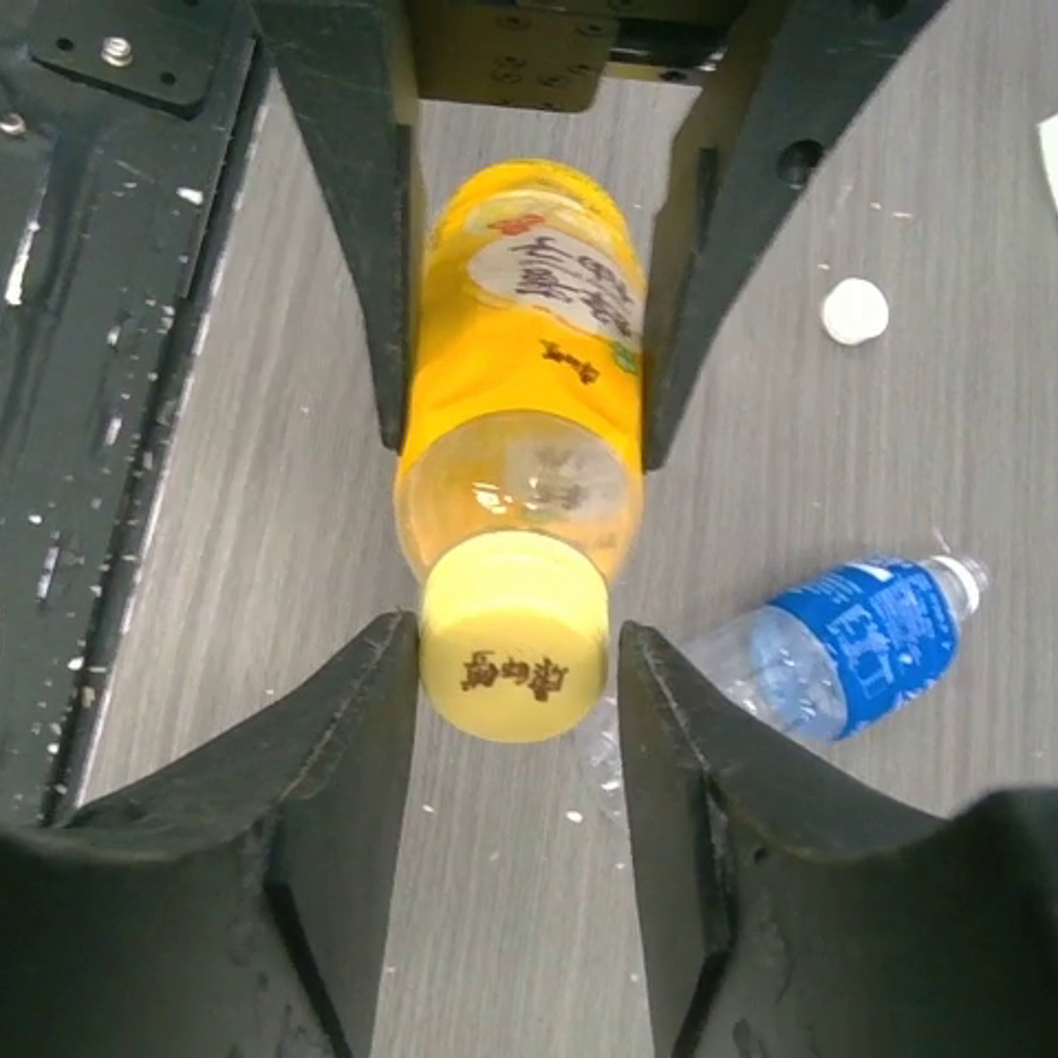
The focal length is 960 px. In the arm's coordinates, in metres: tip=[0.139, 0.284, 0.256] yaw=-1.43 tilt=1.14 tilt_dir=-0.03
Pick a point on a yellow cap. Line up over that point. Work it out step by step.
Yellow cap: at (516, 605)
Going straight down, the gripper lands at: (512, 639)
Gap right in the image ~ -0.003 m
Gap up in the image ~ 0.003 m
Image right, in the arm's axes = (cos(yaw), sin(yaw)) = (cos(-1.43), sin(-1.43)) = (0.140, -0.990)
Image up, in the arm's axes = (-sin(yaw), cos(yaw)) = (0.990, 0.140)
Move = gap right * image right + gap up * image up = -0.003 * (0.140, -0.990) + 0.003 * (0.990, 0.140) = (0.003, 0.003) m
Target = tip + move = (0.139, 0.284) + (0.003, 0.003) = (0.142, 0.287) m
Length of the move = sqrt(0.003**2 + 0.003**2) = 0.004 m
Lined up before moving (within 0.02 m)? 0.004 < 0.02, so yes
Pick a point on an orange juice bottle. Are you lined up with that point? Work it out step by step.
Orange juice bottle: at (523, 441)
Going straight down, the gripper lands at: (512, 639)
Gap right in the image ~ 0.006 m
Gap up in the image ~ 0.037 m
Image right, in the arm's axes = (cos(yaw), sin(yaw)) = (cos(-1.43), sin(-1.43)) = (0.140, -0.990)
Image up, in the arm's axes = (-sin(yaw), cos(yaw)) = (0.990, 0.140)
Move = gap right * image right + gap up * image up = 0.006 * (0.140, -0.990) + 0.037 * (0.990, 0.140) = (0.037, -0.001) m
Target = tip + move = (0.139, 0.284) + (0.037, -0.001) = (0.176, 0.283) m
Length of the move = sqrt(0.037**2 + (-0.001)**2) = 0.037 m
Lined up (within 0.02 m)? 0.037 >= 0.02, so no
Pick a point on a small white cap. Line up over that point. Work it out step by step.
Small white cap: at (854, 314)
Going straight down, the gripper lands at: (512, 639)
Gap right in the image ~ 0.259 m
Gap up in the image ~ 0.203 m
Image right, in the arm's axes = (cos(yaw), sin(yaw)) = (cos(-1.43), sin(-1.43)) = (0.140, -0.990)
Image up, in the arm's axes = (-sin(yaw), cos(yaw)) = (0.990, 0.140)
Move = gap right * image right + gap up * image up = 0.259 * (0.140, -0.990) + 0.203 * (0.990, 0.140) = (0.237, -0.228) m
Target = tip + move = (0.139, 0.284) + (0.237, -0.228) = (0.376, 0.056) m
Length of the move = sqrt(0.237**2 + (-0.228)**2) = 0.329 m
Lined up before moving (within 0.02 m)? 0.329 >= 0.02, so no
